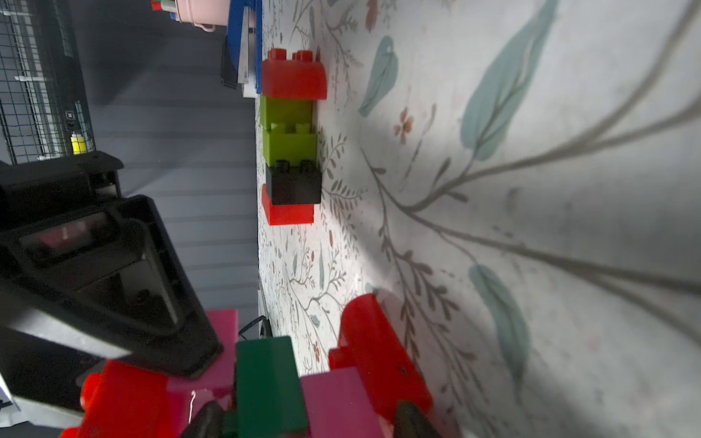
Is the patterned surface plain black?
No, it's whitish with leaves
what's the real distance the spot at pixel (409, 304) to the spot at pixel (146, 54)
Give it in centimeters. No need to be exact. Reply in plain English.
Roughly 67 cm.
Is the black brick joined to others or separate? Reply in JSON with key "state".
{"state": "joined"}
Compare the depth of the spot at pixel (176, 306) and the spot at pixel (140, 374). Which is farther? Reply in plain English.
the spot at pixel (176, 306)
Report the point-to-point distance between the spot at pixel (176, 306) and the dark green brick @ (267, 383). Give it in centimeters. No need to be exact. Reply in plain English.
Approximately 5 cm.
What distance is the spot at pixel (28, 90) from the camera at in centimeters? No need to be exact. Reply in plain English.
It's 48 cm away.
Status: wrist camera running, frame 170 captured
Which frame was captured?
Frame 170
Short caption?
Toy bricks on a leaf-patterned surface
